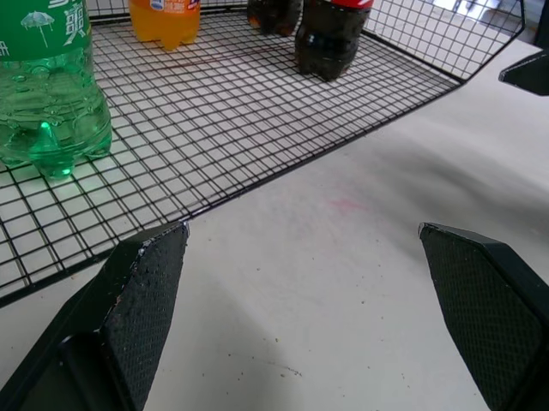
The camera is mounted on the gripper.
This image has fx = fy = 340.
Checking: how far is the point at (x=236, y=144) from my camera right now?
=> 23.5 cm
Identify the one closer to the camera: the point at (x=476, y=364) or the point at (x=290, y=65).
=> the point at (x=476, y=364)
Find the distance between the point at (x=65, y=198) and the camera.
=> 17.6 cm
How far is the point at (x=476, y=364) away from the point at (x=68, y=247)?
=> 16.3 cm
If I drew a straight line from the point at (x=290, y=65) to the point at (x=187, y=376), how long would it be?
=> 30.5 cm
